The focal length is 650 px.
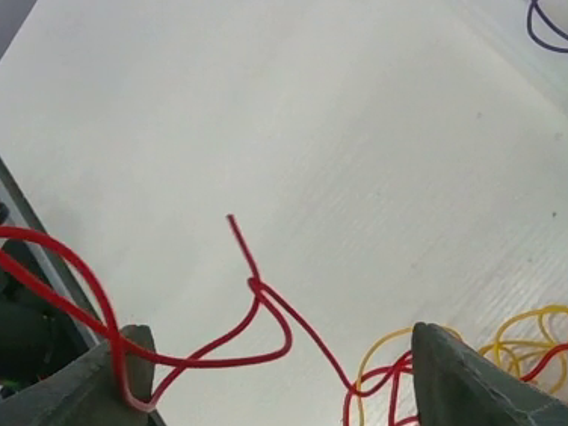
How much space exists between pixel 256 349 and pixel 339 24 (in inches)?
8.21

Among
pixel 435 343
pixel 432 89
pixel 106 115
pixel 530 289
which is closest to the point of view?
pixel 435 343

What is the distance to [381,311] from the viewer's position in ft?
1.16

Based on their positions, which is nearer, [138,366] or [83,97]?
[138,366]

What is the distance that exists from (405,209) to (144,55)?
0.27m

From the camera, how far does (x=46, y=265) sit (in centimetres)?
52.2

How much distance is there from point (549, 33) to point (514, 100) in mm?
52

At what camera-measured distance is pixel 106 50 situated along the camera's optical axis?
1.797 ft

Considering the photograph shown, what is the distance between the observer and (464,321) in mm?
325

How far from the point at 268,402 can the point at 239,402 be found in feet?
0.07

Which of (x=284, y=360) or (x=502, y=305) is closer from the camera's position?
(x=502, y=305)

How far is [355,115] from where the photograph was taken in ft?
1.29

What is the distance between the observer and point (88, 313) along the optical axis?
0.44 m

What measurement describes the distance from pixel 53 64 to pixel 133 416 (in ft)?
1.71

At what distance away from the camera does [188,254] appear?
441mm

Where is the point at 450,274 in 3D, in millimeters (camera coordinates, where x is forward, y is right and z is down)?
(336, 86, 32)

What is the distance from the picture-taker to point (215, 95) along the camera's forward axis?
46.5cm

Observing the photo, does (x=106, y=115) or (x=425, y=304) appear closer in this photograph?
(x=425, y=304)

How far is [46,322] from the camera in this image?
47.6 cm

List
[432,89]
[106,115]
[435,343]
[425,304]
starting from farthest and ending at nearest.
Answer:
[106,115], [432,89], [425,304], [435,343]

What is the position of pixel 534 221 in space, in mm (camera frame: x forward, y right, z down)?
(320, 123, 4)

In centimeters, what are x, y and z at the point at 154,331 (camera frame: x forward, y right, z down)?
(44.3, -8.8, 8.2)

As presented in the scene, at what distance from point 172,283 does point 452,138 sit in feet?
0.68
